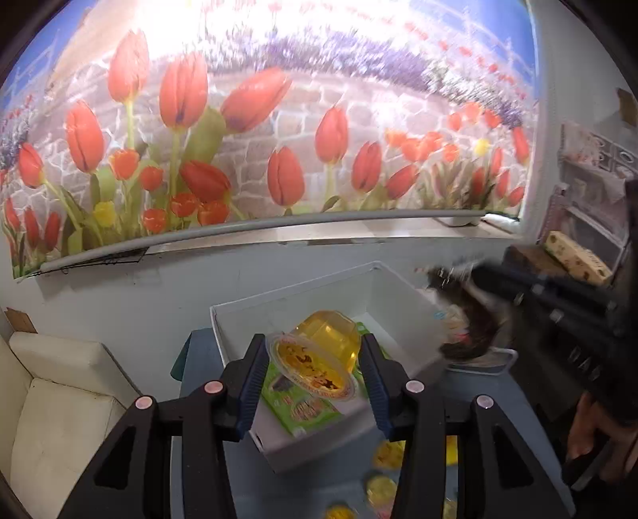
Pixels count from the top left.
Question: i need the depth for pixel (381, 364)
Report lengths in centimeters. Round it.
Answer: 9 cm

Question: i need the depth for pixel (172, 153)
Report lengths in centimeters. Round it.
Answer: 30 cm

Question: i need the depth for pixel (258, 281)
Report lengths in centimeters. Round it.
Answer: 49 cm

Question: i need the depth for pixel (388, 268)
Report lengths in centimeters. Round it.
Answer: 40 cm

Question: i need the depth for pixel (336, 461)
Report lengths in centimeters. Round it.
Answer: 24 cm

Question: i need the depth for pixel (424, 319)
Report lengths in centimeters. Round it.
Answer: 35 cm

